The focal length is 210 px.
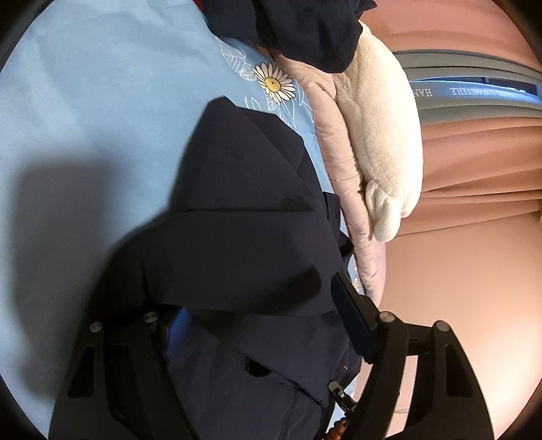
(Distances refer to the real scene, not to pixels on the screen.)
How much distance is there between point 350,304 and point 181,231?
9.1 cm

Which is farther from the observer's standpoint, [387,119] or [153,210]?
[387,119]

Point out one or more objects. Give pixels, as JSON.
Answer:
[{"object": "navy shirt", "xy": [244, 217]}, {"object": "blue bedsheet", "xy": [95, 102]}]

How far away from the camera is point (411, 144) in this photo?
35.2cm

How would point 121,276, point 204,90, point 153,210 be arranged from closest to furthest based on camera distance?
point 121,276 < point 153,210 < point 204,90

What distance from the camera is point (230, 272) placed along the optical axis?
0.362ft

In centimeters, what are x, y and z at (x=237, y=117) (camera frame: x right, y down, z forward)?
(-2.4, -8.2, 14.5)

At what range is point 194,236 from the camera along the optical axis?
0.108 meters

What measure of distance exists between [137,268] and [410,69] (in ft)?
3.391

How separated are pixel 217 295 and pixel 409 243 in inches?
61.45

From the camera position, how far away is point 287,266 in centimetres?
12.6

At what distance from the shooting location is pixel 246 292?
0.112 meters

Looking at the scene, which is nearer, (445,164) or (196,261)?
(196,261)

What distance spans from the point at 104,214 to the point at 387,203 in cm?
48.5

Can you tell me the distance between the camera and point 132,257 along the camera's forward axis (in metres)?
0.090

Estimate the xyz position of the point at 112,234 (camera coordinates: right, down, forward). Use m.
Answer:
(-0.081, 0.005, 0.087)

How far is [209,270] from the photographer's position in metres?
0.105

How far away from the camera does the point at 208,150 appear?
0.428ft
